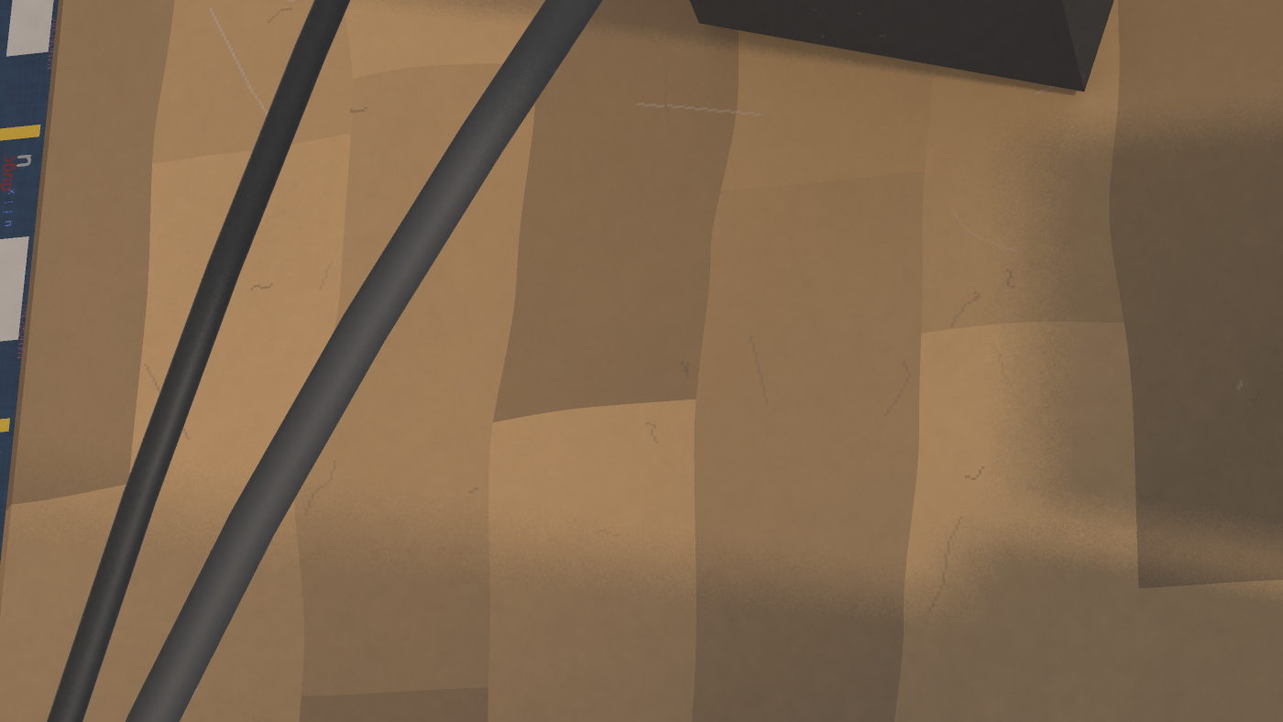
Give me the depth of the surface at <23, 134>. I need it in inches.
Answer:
70 in
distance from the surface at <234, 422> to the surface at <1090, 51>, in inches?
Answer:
7 in
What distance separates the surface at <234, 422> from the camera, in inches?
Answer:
28 in
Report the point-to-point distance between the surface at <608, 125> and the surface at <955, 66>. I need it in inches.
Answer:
3 in
